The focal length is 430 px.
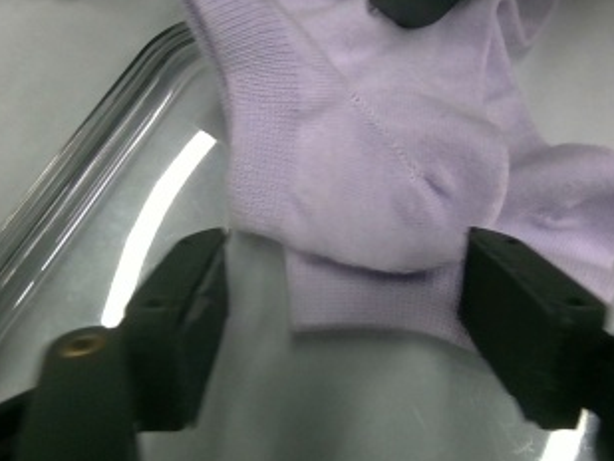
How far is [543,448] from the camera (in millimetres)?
111

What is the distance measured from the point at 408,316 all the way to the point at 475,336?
15 mm

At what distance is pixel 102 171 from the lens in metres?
0.117

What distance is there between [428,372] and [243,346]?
49 mm

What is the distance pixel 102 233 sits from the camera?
0.112m

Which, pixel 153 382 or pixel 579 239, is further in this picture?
pixel 579 239

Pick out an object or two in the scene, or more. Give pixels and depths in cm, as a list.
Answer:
- tray floor (80, 287): 10.7 cm
- sock (400, 163): 9.8 cm

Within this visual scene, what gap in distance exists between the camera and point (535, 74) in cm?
14.9

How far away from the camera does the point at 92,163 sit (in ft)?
0.383

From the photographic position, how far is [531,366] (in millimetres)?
72

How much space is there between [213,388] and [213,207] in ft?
0.154

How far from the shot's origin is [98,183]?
0.379 feet

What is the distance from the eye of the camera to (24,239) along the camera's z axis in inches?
4.25

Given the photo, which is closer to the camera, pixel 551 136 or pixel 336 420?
pixel 336 420

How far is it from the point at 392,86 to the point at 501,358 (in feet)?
0.234

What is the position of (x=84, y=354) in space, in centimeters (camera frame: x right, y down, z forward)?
(-3.1, 1.7, 6.0)

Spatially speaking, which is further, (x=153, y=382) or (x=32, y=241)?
(x=32, y=241)

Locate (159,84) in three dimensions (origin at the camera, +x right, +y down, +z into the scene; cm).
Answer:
(-4.3, -4.3, 12.7)
